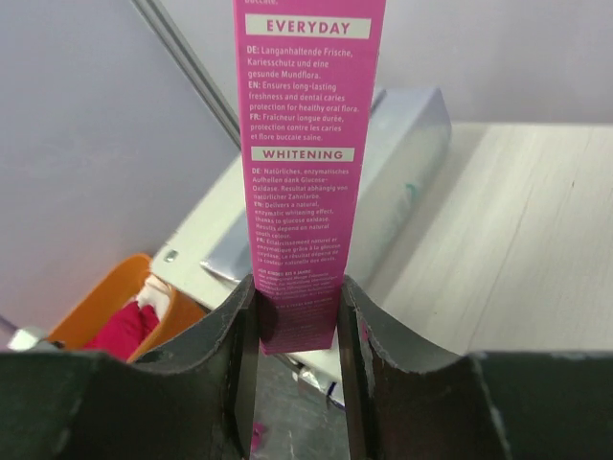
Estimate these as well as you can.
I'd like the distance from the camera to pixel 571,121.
0.319m
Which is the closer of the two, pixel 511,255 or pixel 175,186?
pixel 511,255
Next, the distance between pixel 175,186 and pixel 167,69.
0.221m
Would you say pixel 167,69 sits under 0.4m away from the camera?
no
